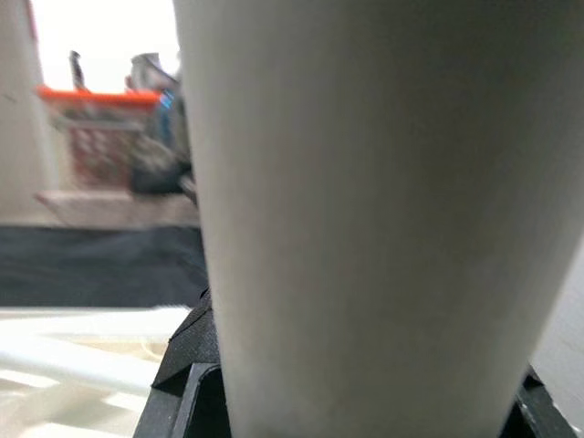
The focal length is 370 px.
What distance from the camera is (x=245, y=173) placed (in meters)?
0.05

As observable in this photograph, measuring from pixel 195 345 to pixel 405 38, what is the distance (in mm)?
59

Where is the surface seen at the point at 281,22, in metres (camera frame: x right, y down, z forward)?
(-0.001, -0.020, 0.039)

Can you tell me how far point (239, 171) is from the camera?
0.155ft

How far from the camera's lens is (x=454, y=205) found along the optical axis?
0.04m

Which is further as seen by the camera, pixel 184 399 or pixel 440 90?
pixel 184 399

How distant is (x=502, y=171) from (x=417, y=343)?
2.5 cm

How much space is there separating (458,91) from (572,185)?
1.9 cm

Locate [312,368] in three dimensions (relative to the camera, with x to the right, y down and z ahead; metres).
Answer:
(0.004, 0.022, 0.054)

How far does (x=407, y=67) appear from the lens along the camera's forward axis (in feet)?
0.12

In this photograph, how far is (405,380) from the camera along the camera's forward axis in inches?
2.07

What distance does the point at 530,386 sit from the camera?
2.54 inches

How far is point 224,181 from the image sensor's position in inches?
1.93

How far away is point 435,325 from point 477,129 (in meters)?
0.03

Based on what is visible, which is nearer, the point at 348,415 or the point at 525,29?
the point at 525,29

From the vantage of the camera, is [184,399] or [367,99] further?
[184,399]

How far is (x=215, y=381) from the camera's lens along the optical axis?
2.48 inches

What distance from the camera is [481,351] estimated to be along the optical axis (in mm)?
51

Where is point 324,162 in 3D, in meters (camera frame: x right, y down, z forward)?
(0.004, -0.006, 0.042)

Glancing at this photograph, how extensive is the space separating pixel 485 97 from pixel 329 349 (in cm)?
3.7

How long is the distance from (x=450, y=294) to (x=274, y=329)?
0.02 m
